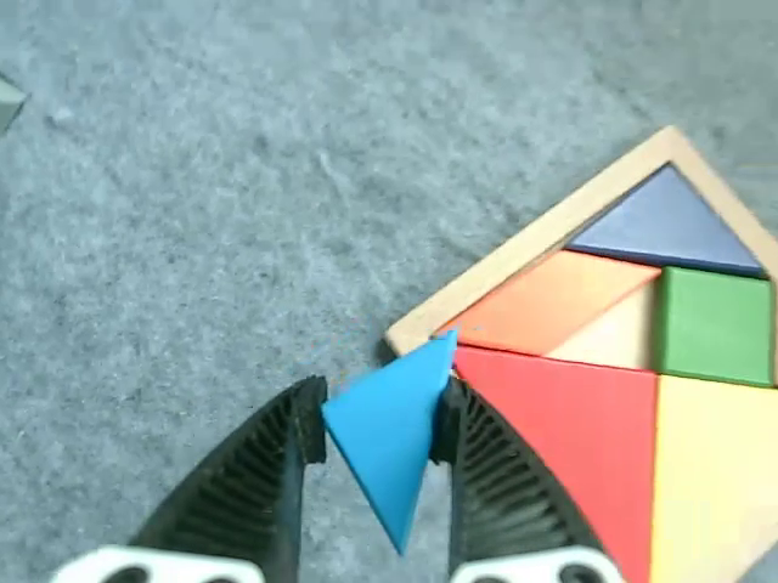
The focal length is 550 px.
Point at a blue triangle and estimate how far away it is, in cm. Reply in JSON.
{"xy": [385, 424], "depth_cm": 11.7}
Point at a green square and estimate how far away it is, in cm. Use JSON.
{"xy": [717, 326], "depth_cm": 17.2}
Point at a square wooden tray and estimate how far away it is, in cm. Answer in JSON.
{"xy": [535, 231], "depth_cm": 17.8}
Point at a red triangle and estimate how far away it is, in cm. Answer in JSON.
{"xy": [571, 414], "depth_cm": 16.4}
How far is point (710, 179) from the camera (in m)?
0.184
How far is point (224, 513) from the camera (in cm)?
8.5
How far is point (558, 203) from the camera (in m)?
0.180
